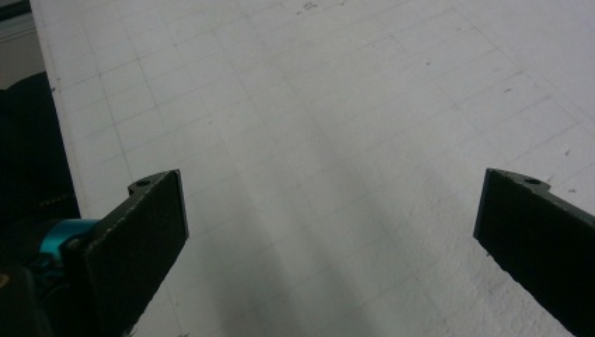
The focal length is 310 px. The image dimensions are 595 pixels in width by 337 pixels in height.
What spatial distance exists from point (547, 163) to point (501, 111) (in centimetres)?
3.3

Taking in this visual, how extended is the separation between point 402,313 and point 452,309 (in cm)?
2.0

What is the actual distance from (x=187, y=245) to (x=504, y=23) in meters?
0.221

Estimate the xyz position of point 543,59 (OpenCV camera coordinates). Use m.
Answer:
(0.141, -0.062, 0.173)

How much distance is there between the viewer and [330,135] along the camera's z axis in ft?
0.515

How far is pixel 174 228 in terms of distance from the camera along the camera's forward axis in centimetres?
9.3

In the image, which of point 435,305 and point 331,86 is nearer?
point 435,305

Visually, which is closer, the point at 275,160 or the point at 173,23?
the point at 275,160

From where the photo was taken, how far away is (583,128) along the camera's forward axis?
0.505 feet

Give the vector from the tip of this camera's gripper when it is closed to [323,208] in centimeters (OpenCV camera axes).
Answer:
(0.3, 1.2, 2.9)

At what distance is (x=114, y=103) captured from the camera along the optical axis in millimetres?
170

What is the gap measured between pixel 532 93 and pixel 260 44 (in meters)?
0.155

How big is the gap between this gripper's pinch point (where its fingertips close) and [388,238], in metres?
0.045

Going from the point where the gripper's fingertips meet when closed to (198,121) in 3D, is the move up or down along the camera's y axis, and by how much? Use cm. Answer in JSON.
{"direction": "up", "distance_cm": 3.1}

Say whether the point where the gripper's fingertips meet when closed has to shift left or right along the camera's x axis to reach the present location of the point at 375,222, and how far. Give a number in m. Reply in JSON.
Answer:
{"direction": "right", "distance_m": 0.026}

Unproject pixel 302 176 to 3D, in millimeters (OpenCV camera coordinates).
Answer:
(3, 4, 148)

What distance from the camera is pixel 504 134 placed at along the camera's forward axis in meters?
0.154

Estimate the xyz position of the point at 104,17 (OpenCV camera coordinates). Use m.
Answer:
(-0.126, -0.099, 0.199)

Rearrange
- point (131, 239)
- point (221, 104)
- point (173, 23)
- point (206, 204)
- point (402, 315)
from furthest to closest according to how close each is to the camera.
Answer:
point (173, 23) > point (221, 104) > point (206, 204) > point (402, 315) > point (131, 239)

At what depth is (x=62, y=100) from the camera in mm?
172

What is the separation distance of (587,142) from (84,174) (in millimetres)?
251

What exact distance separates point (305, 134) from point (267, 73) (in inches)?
1.80

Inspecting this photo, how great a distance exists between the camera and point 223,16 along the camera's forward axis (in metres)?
0.196

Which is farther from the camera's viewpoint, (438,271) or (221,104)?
(221,104)

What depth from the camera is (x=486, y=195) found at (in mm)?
89

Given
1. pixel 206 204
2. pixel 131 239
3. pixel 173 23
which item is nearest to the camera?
pixel 131 239

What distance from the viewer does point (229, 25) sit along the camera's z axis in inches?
7.54
